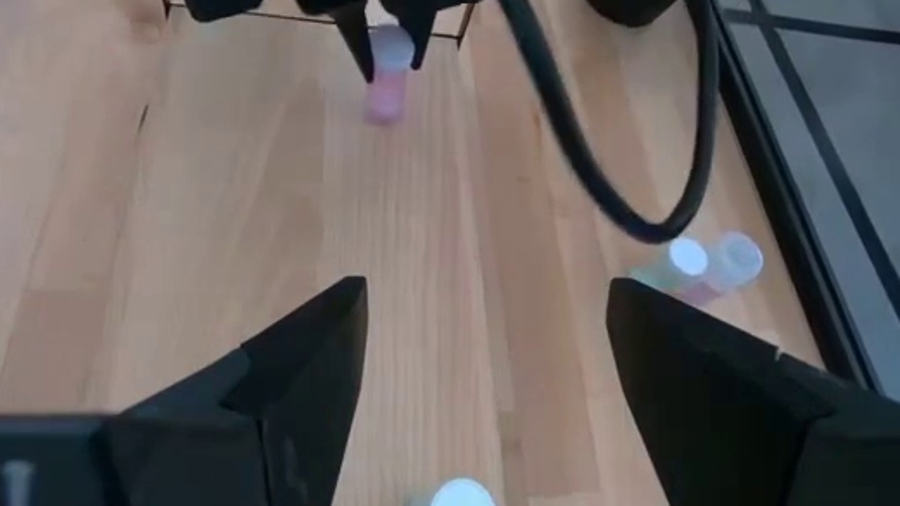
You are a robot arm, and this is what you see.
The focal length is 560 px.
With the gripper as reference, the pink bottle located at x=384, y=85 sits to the left.
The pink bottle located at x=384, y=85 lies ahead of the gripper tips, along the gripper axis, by 25.0 cm.
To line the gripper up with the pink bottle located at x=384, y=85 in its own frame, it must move 1.0 cm up.
